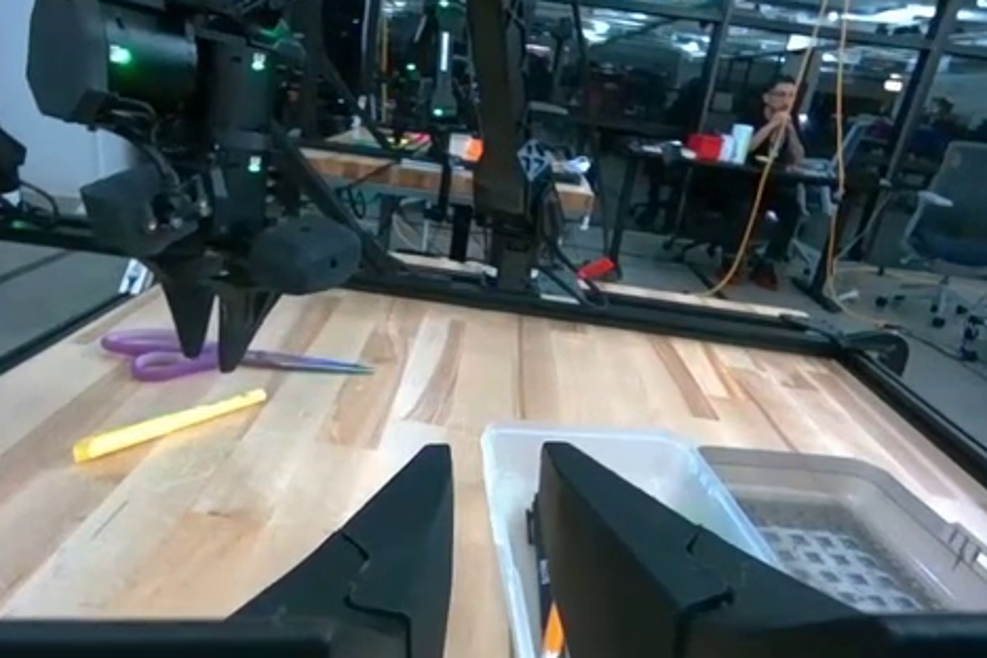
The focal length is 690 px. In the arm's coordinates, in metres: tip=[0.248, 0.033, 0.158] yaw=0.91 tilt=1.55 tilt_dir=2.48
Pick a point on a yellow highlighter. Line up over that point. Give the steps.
Yellow highlighter: pixel (104, 443)
Going straight down, the gripper lands: below the image
Gap right in the image: about -0.201 m
Gap up in the image: about 0.265 m
Image right, in the arm's axes = (cos(yaw), sin(yaw)) = (cos(0.91), sin(0.91)) = (0.614, 0.790)
Image up, in the arm's axes = (-sin(yaw), cos(yaw)) = (-0.790, 0.614)
Move = gap right * image right + gap up * image up = -0.201 * (0.614, 0.790) + 0.265 * (-0.790, 0.614) = (-0.333, 0.004) m
Target = tip + move = (0.248, 0.033) + (-0.333, 0.004) = (-0.085, 0.037) m
Distance to move = sqrt((-0.333)^2 + 0.004^2) = 0.333 m
Lined up before moving (within 0.02 m)? 0.333 >= 0.02, so no
